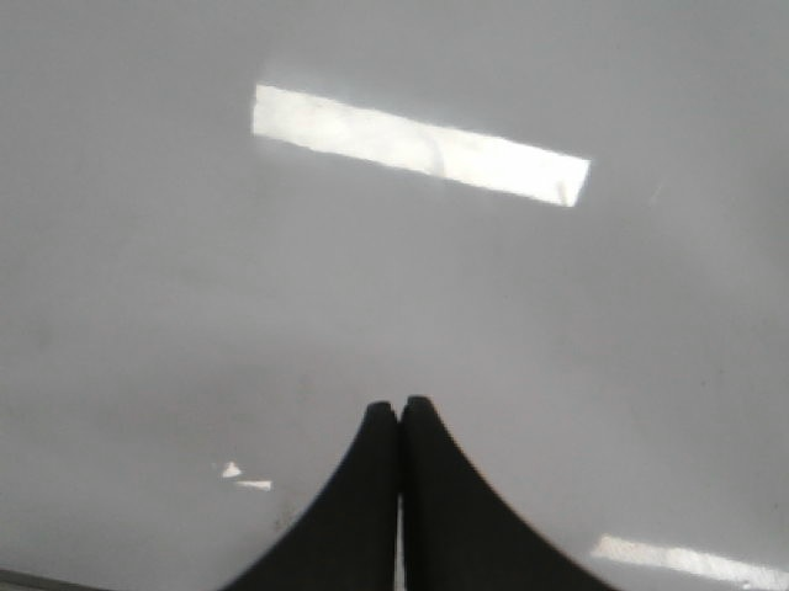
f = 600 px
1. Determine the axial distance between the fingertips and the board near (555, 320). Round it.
8 cm.
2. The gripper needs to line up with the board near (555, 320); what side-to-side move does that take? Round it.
Right: 5 cm.
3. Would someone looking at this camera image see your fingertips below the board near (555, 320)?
Yes.
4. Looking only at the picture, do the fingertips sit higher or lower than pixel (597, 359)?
Lower.
